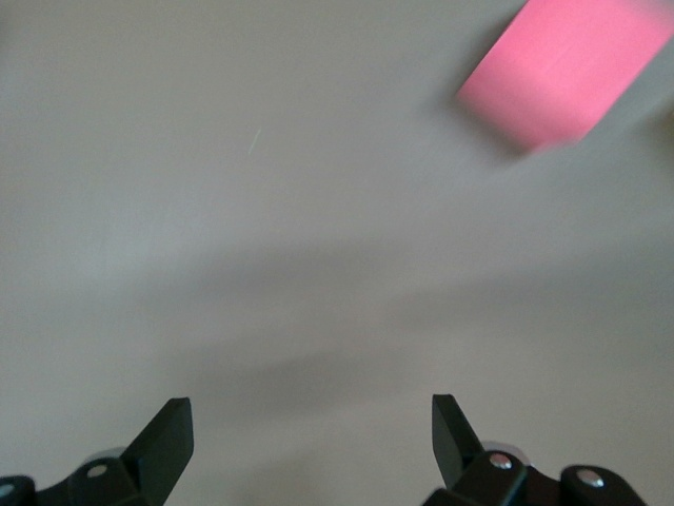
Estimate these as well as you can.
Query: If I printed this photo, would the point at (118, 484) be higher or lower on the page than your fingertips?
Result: In the photo, the point at (118, 484) appears lower than the fingertips.
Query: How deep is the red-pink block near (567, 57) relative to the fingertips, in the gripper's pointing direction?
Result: The forward offset of the red-pink block near (567, 57) from the gripper's fingertips along the approach axis is 5 cm.
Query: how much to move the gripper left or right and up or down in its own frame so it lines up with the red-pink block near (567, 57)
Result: In the gripper's own frame, pointing the fingers straight at the red-pink block near (567, 57) calls for a shift of 12 cm to the right and 15 cm up.
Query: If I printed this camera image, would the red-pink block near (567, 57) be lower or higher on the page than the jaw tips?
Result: In the camera image, the red-pink block near (567, 57) appears higher than the jaw tips.
